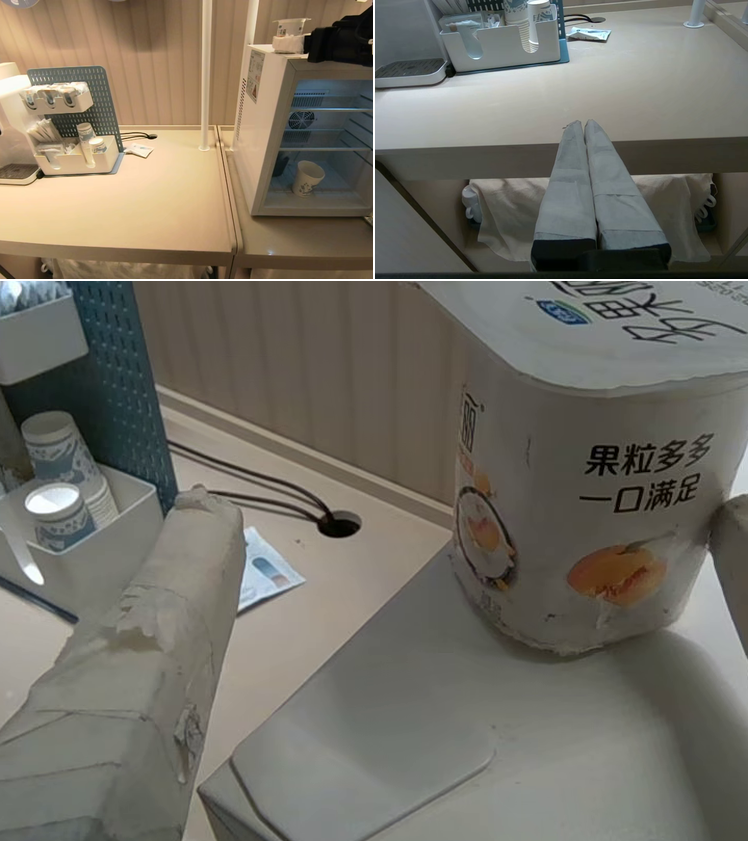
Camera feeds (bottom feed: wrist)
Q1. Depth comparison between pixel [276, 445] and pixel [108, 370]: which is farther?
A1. pixel [276, 445]

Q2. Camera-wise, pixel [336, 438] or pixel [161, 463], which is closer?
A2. pixel [161, 463]

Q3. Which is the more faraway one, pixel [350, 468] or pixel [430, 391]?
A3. pixel [350, 468]

